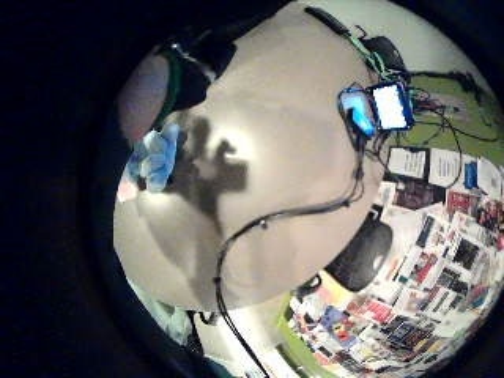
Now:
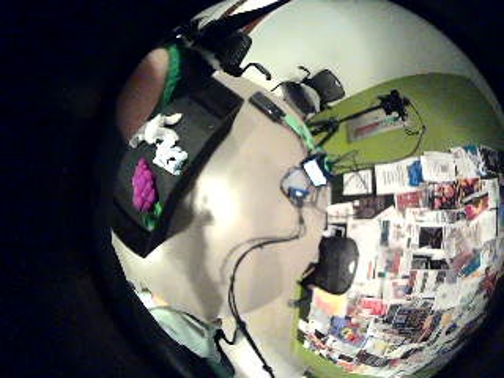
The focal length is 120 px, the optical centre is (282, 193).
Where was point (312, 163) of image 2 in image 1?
[390, 90]
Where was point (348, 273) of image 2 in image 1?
[372, 267]
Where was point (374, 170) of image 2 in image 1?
[429, 154]
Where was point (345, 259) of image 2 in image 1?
[371, 248]
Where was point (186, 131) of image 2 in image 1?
out of view
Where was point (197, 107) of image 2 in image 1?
out of view
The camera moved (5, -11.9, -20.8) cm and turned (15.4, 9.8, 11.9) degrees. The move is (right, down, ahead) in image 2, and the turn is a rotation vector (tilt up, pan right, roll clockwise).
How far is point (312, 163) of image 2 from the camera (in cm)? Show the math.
In image 1: (390, 90)
Lens distortion: too large to triangulate
Estimated depth ≈ 45.2 cm
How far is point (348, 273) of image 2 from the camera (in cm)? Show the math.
In image 1: (372, 267)
Lens distortion: too large to triangulate
Estimated depth ≈ 68.0 cm
